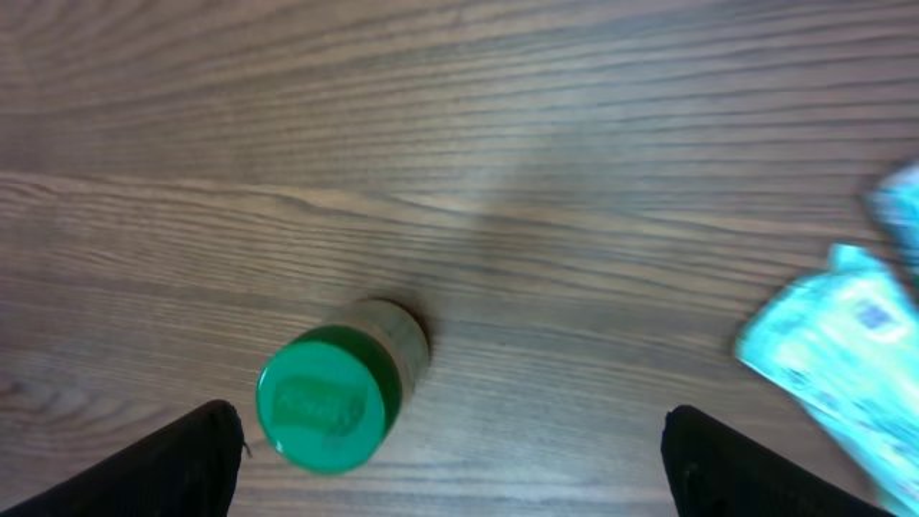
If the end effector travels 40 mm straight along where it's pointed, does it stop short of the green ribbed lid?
Yep.
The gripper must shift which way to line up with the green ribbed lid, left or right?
left
